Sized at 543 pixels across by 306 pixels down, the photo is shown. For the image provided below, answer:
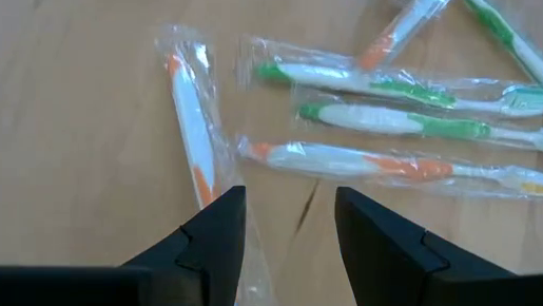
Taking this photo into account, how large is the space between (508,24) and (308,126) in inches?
6.13

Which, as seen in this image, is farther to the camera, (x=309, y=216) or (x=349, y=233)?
(x=309, y=216)

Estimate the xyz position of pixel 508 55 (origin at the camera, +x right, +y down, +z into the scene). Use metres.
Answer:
(0.156, -0.064, 0.227)

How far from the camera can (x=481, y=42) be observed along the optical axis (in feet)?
0.733

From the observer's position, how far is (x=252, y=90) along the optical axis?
18.1 centimetres

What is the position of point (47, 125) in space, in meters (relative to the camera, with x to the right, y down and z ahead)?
(-0.104, -0.013, 0.154)

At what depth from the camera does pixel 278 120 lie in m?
0.182

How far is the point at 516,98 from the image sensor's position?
215mm

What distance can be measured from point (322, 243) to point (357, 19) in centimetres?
13.1

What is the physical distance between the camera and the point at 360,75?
0.608 feet

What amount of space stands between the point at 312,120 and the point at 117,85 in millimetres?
101

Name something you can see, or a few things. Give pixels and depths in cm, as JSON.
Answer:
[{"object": "wrapped toothbrushes", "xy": [398, 121], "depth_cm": 19.1}]

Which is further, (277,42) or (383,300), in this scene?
(277,42)

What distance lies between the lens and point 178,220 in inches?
6.44

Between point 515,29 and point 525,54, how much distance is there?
2.2 cm

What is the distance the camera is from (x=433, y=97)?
202 mm

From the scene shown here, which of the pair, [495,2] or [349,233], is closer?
[349,233]

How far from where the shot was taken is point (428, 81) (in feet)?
0.678
